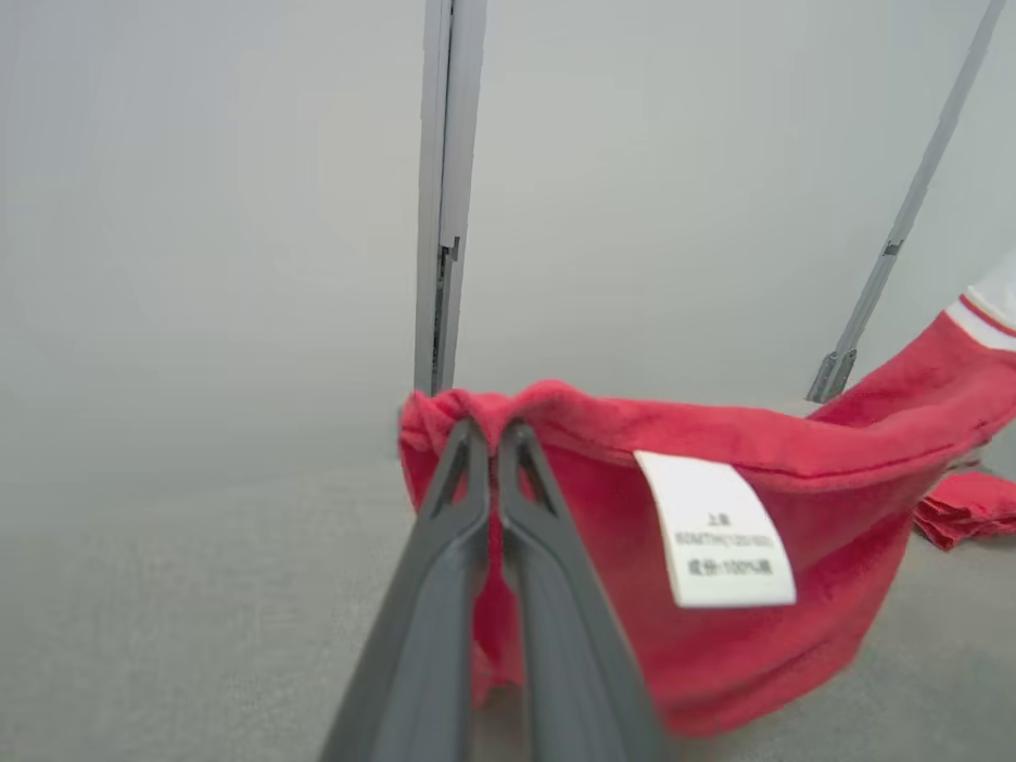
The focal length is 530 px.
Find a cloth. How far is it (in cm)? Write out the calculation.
Location: (976, 505)
Edge pixels: (974, 473), (987, 537)
Apparent size = √((987 − 974)² + (537 − 473)²) = 65 px
Actual size ≈ 6.3 cm
Depth = focal length × actual size ÷ apparent size = 530 × 6.3 ÷ 65 = 51.4 cm
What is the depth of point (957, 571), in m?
0.459
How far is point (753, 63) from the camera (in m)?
0.809
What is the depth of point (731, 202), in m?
0.921
